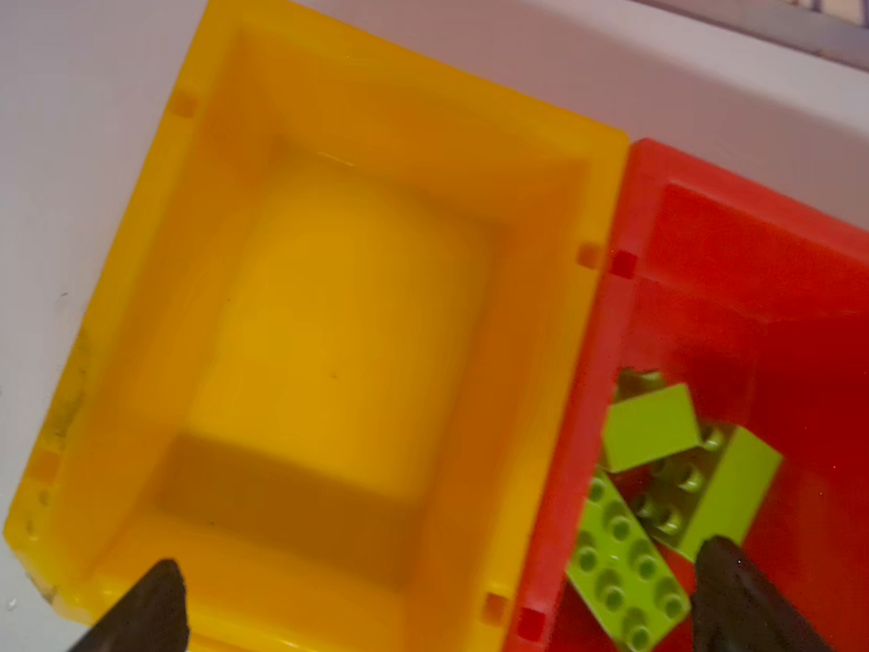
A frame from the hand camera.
> Pushed sideways the long way to the frame's border, which border does the red container seen at 827,339 hit, right or left?
left
> Does dragging the red container seen at 827,339 leftward take it away from the middle of the image?
no
